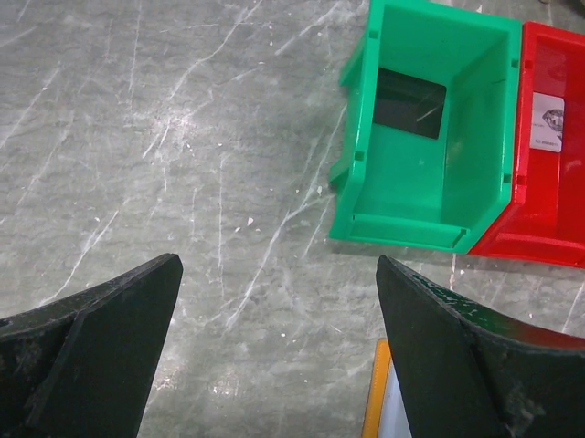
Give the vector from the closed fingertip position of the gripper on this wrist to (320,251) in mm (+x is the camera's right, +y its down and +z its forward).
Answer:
(24, 8, 168)

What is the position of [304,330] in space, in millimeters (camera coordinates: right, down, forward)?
(11, 95, 311)

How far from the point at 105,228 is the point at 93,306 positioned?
0.763 feet

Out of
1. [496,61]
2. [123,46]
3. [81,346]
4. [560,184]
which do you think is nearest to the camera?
[81,346]

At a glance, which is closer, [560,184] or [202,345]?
[202,345]

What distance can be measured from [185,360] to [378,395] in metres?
0.170

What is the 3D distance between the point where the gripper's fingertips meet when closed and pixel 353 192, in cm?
11.9

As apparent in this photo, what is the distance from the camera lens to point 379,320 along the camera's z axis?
31.9 cm

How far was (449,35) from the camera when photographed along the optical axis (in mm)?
278

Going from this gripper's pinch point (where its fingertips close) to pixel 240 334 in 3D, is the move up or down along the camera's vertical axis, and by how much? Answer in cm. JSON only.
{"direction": "down", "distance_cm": 7.7}

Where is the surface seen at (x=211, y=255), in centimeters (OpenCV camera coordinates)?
(-6.8, 2.9, 30.5)

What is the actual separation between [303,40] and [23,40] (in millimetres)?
239

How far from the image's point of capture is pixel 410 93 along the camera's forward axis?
1.096 feet

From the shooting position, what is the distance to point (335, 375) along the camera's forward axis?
1.021ft

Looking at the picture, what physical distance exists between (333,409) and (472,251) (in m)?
0.180

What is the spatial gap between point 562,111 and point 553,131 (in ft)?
0.077

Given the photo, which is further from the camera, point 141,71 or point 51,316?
point 141,71

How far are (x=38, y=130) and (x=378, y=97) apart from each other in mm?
296

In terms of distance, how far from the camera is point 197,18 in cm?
31.8

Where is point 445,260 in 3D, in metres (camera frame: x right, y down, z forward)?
(0.143, 0.036, 0.331)

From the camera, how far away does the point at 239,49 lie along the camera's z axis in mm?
320

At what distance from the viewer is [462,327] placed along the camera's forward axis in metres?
0.078

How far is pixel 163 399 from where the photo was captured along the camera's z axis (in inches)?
11.52

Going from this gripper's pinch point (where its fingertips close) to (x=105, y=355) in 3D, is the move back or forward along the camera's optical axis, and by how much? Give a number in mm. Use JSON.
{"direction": "back", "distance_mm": 59}

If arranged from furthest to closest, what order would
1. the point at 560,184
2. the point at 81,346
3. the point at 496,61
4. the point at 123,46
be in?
the point at 560,184 > the point at 123,46 > the point at 496,61 > the point at 81,346

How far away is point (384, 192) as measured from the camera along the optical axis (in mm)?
327

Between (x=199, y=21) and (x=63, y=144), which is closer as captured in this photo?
(x=63, y=144)
